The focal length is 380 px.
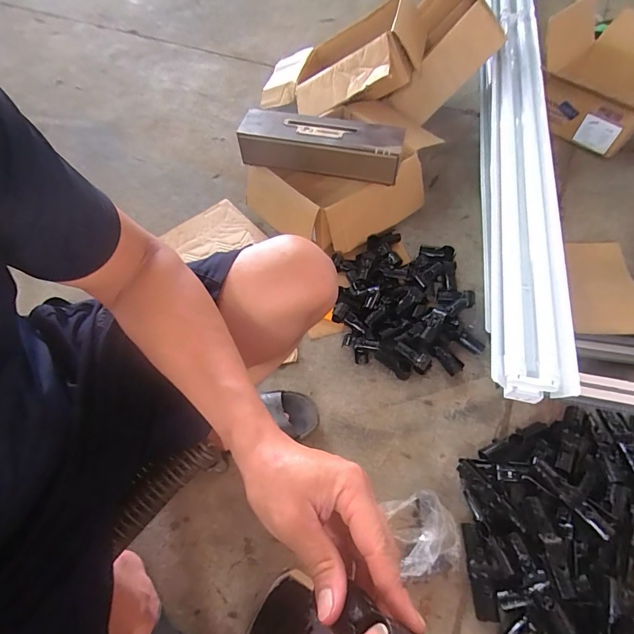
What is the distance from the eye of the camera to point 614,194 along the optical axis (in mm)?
1109

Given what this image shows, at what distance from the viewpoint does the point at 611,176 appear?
1.145 m

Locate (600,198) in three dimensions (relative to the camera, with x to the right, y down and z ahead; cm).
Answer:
(81.2, -33.8, 108.9)

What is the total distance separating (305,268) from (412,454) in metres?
0.461

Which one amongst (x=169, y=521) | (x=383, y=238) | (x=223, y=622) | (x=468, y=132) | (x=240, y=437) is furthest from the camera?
(x=468, y=132)

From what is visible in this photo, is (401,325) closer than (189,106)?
Yes

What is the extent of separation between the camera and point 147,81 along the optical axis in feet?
5.361

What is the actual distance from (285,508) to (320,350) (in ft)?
1.858

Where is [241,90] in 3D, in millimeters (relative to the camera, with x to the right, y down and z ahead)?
(-293, -884, 1486)

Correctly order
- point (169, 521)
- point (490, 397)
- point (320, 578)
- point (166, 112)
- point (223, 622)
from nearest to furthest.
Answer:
point (320, 578) < point (223, 622) < point (169, 521) < point (490, 397) < point (166, 112)

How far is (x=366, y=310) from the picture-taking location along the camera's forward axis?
0.832 m

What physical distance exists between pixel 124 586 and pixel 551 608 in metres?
0.608

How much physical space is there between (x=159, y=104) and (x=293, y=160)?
3.081ft

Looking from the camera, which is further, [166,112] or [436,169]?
[166,112]

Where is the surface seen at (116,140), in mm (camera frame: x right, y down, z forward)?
(-747, -657, 1420)

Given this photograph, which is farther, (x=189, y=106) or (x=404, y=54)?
(x=189, y=106)

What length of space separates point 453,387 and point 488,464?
15.8 centimetres

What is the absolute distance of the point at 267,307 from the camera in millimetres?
432

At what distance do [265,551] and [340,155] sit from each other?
81.2cm

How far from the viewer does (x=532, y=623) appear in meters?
0.567

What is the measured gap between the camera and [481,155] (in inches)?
47.23

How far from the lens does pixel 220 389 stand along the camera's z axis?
339 mm

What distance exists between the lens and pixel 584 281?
3.008ft
